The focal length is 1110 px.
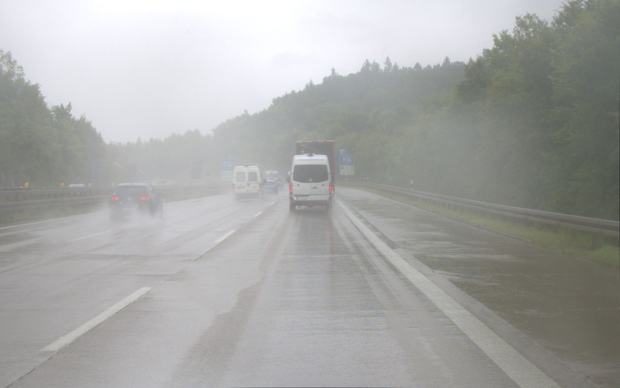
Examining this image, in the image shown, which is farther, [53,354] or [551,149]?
[551,149]

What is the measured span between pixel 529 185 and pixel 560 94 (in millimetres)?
4751

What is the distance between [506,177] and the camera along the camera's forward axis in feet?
178

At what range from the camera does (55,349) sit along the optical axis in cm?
998

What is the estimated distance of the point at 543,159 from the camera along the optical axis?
5202 cm

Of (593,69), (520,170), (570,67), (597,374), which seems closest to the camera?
(597,374)

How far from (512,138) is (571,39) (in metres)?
12.6

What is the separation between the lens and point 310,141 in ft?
240

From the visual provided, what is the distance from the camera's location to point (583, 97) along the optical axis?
43693 millimetres

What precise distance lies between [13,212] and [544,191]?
72.3 feet

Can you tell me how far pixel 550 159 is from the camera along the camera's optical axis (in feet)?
169

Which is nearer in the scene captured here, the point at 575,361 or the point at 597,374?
the point at 597,374

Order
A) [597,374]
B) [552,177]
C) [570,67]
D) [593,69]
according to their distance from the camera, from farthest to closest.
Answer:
[552,177] > [570,67] > [593,69] > [597,374]

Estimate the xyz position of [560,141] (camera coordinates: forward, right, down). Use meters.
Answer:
(46.41, 10.59, -2.04)

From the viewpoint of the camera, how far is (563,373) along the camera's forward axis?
8693mm

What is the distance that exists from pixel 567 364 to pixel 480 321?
265cm

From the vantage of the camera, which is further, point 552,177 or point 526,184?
point 526,184

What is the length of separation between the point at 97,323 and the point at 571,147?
35.2 meters

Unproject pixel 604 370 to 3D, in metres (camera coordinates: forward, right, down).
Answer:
(8.82, 2.36, 1.42)

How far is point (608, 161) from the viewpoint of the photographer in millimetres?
37868

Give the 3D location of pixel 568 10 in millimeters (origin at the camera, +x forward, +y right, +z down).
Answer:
(45432, 10715, -7299)

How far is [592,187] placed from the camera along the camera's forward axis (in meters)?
37.3

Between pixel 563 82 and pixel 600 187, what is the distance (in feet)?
26.5
